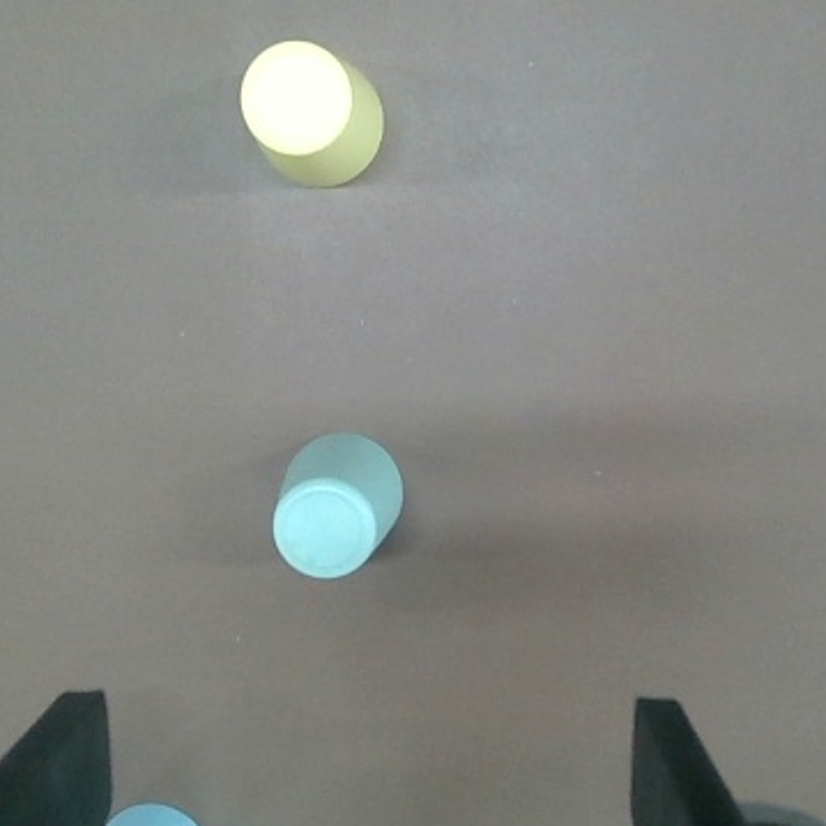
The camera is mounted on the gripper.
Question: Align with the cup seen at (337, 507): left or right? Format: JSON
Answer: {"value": "left"}

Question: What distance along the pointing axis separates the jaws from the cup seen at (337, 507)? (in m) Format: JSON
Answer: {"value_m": 0.314}

